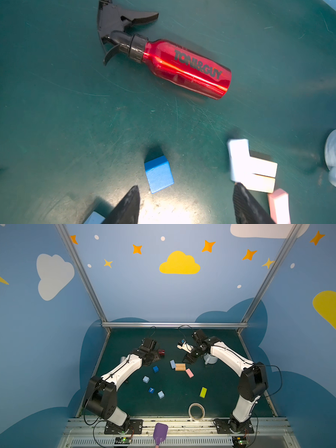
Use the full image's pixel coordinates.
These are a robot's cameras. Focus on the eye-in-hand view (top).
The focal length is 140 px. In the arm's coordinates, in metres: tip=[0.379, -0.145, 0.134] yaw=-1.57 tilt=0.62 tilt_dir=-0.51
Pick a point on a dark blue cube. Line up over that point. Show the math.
Dark blue cube: pixel (159, 173)
Where the gripper would land: (156, 150)
Offset right in the picture ≈ -0.001 m
Offset up in the picture ≈ -0.021 m
Picture right, in the arm's axes = (cos(yaw), sin(yaw)) = (cos(-1.57), sin(-1.57)) = (0.001, -1.000)
Picture up, in the arm's axes = (-sin(yaw), cos(yaw)) = (1.000, 0.001)
Move = offset right × picture right + offset up × picture up = -0.001 × (0.001, -1.000) + (-0.021) × (1.000, 0.001) = (-0.021, 0.001) m
Target = tip + move = (0.379, -0.145) + (-0.021, 0.001) = (0.358, -0.144) m
Length of the move = √((-0.021)² + 0.001²) = 0.021 m
Lined up before moving (within 0.02 m)? 0.021 ≥ 0.02, so no
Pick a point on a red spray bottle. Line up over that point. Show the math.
Red spray bottle: pixel (183, 66)
Where the gripper would land: (156, 150)
Offset right in the picture ≈ 0.024 m
Offset up in the picture ≈ 0.102 m
Picture right, in the arm's axes = (cos(yaw), sin(yaw)) = (cos(-1.57), sin(-1.57)) = (0.001, -1.000)
Picture up, in the arm's axes = (-sin(yaw), cos(yaw)) = (1.000, 0.001)
Move = offset right × picture right + offset up × picture up = 0.024 × (0.001, -1.000) + 0.102 × (1.000, 0.001) = (0.102, -0.024) m
Target = tip + move = (0.379, -0.145) + (0.102, -0.024) = (0.481, -0.169) m
Length of the move = √(0.102² + (-0.024)²) = 0.105 m
Lined up before moving (within 0.02 m)? 0.105 ≥ 0.02, so no
